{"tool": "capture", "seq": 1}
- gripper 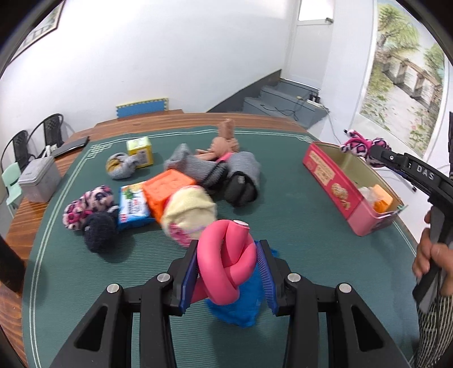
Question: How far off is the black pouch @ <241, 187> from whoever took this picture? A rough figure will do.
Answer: Around 230 mm

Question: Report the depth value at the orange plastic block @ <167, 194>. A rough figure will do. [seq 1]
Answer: Around 188 mm

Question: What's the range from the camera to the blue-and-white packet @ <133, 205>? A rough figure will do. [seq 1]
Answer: Around 211 mm

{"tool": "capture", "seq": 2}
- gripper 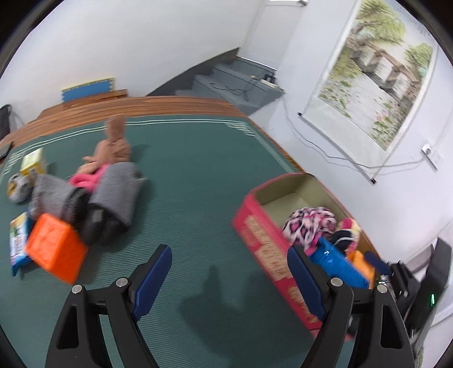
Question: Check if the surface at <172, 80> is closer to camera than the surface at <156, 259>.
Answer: No

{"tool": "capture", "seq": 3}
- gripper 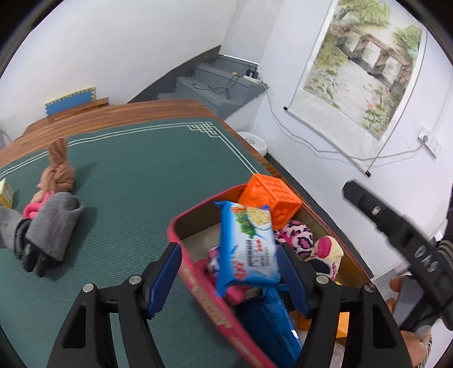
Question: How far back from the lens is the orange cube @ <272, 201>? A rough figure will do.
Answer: Around 190 mm

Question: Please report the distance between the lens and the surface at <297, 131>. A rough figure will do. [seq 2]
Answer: Around 1287 mm

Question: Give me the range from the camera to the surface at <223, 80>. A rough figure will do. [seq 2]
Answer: Around 1569 mm

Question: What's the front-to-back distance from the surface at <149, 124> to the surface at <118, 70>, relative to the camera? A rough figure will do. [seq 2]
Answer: Around 734 mm

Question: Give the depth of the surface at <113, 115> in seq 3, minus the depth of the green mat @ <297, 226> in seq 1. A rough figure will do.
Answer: 132 mm

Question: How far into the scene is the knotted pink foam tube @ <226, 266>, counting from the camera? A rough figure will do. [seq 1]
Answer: Around 103 mm

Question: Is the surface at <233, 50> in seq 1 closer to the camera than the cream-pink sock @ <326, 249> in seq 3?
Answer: No

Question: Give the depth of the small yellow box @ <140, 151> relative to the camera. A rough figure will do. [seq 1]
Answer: Around 289 mm

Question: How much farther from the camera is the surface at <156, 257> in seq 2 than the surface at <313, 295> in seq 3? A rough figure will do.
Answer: 28 mm

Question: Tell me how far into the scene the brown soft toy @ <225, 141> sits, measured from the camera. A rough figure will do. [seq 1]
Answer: Around 324 mm

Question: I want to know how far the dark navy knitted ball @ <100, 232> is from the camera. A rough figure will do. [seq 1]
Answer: Around 150 mm

